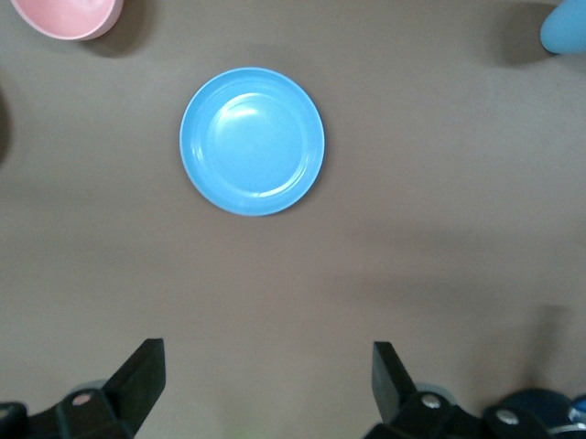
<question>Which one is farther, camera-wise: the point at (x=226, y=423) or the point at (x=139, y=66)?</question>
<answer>point at (x=226, y=423)</answer>
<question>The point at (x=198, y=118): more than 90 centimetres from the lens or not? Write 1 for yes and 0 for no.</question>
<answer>0</answer>
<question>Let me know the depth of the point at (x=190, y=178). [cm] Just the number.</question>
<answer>50.2</answer>
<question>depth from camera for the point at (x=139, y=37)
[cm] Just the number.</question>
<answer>48.3</answer>
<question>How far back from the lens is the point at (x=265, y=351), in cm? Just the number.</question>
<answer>58.2</answer>
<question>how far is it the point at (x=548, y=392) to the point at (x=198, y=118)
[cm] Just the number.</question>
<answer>69.4</answer>
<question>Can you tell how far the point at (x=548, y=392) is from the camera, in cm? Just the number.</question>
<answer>56.8</answer>
